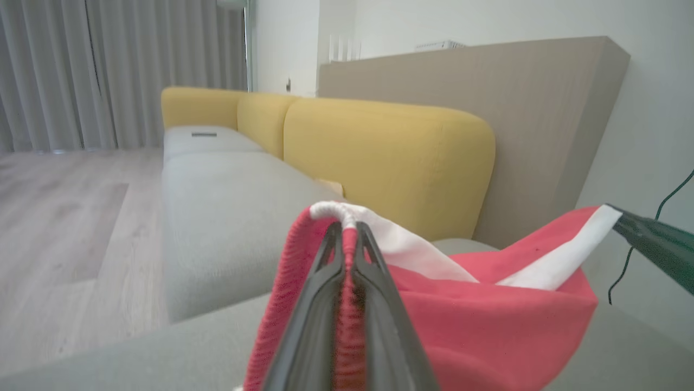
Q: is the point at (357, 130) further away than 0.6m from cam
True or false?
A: true
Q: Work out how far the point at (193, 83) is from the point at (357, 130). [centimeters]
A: 297.2cm
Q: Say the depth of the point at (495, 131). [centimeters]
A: 84.0cm
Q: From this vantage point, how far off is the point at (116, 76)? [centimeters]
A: 261.7cm
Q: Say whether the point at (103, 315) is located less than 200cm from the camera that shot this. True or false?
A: true
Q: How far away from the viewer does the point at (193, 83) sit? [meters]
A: 3.007m
